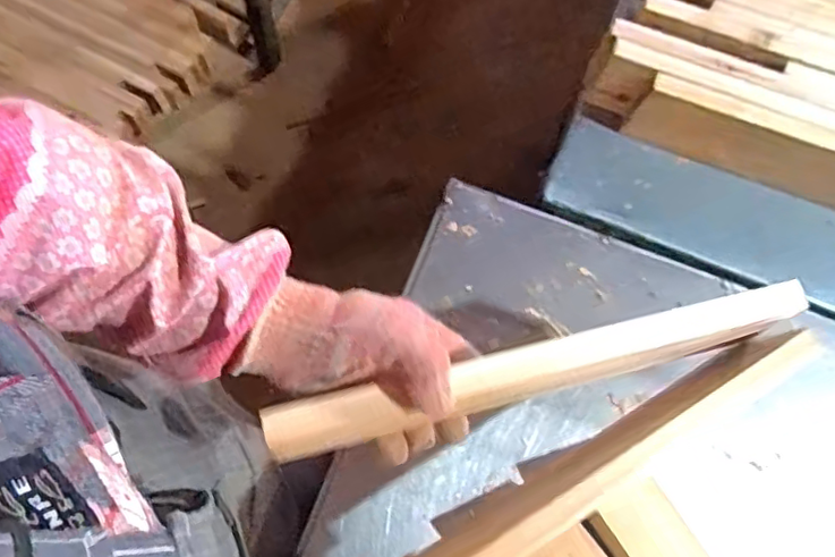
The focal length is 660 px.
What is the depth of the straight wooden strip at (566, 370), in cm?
40.0
